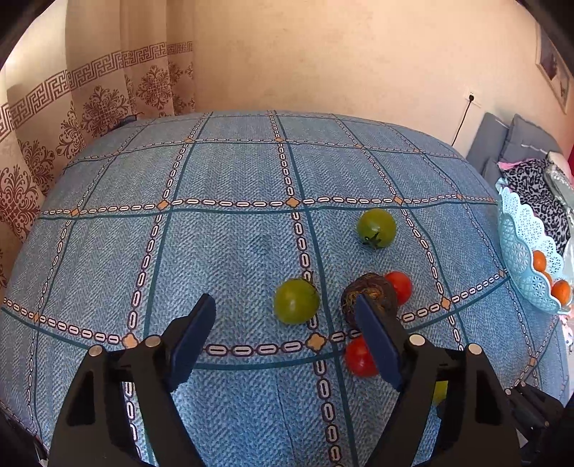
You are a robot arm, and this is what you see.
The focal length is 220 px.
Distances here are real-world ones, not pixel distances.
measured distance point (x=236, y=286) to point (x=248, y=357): 2.0 inches
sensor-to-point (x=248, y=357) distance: 4.8 inches
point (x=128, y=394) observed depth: 3.4 inches
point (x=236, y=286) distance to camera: 5.9 inches
